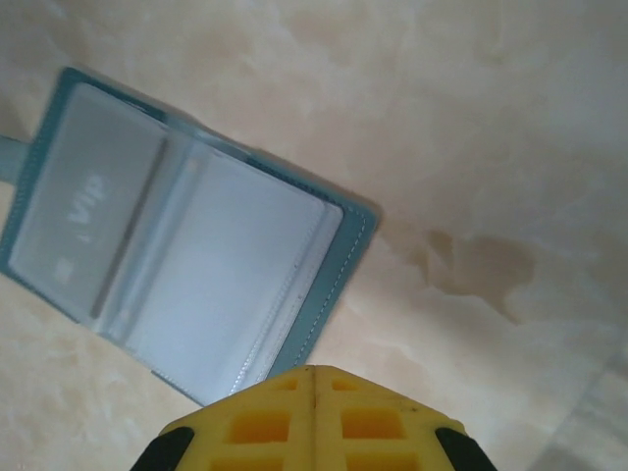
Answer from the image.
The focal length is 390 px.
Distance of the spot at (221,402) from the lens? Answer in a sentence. Measured from the camera, the spot at (221,402) is 2.9 in away.
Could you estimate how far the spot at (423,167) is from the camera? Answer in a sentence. From the look of it, the spot at (423,167) is 5.8 in from the camera.
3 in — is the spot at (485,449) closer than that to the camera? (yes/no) No.
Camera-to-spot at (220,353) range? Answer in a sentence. Seen from the camera, the spot at (220,353) lies at a depth of 6.4 in.
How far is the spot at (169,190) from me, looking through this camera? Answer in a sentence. Along the camera's viewing axis, the spot at (169,190) is 6.4 in out.
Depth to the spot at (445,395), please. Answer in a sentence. From where the picture was taken, the spot at (445,395) is about 5.8 in away.
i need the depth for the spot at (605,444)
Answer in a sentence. From the viewpoint of this photo, the spot at (605,444) is 5.3 in away.
